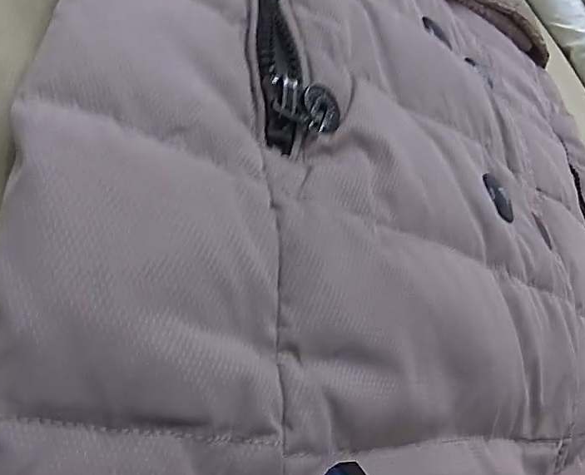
- Range to pixel (271, 297)?
- ~4.7 inches
- Could you check which is nearer to the camera, pixel (94, 187) or pixel (343, 279)?
- pixel (94, 187)
- What's the camera's distance to pixel (254, 180)?
- ~5.1 inches
- Find the distance between pixel (567, 424) and the camera.
- ~8.4 inches
